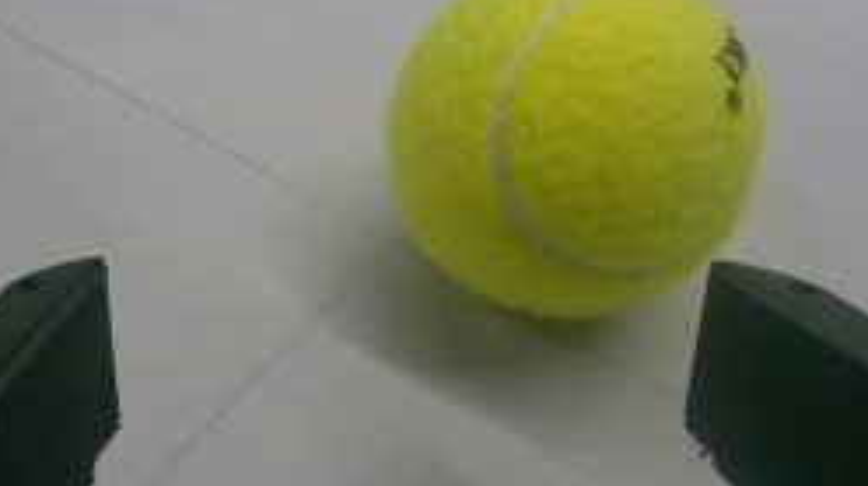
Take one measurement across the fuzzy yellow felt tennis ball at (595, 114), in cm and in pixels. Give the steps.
True size ~ 6.2 cm
Opposite edges: (441, 269), (708, 2)
Size in the image = sqrt((708 - 441)**2 + (269 - 2)**2) = 378 px
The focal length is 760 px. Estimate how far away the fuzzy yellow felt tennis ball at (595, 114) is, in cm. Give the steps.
Depth = focal length * true size / size in the image = 760 * 6.2 / 378 = 12.5 cm
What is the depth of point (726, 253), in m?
0.171
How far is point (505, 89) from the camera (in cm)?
11.8
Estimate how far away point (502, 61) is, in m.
0.119
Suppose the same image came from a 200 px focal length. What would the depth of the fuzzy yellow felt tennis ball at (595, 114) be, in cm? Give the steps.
Depth = focal length * true size / size in the image = 200 * 6.2 / 378 = 3.3 cm
